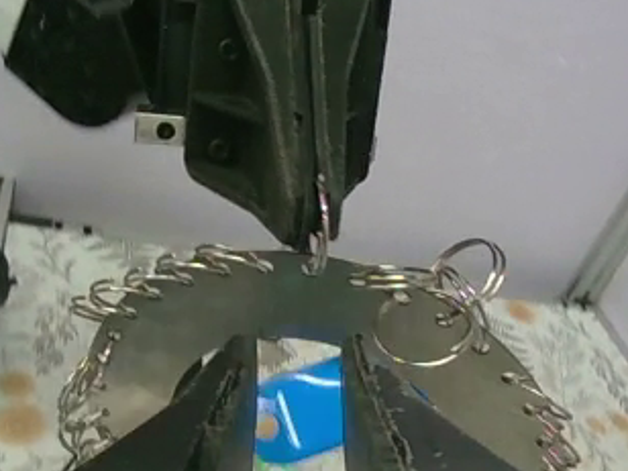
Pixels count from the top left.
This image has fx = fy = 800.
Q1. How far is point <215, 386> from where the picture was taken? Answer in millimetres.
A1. 115 mm

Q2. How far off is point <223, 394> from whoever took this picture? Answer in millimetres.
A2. 112 mm

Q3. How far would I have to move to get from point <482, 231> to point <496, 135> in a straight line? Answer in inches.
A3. 5.3 in

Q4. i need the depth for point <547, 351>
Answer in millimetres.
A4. 902 mm

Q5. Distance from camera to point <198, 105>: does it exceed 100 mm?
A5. yes

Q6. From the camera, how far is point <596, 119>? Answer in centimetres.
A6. 92.0 cm

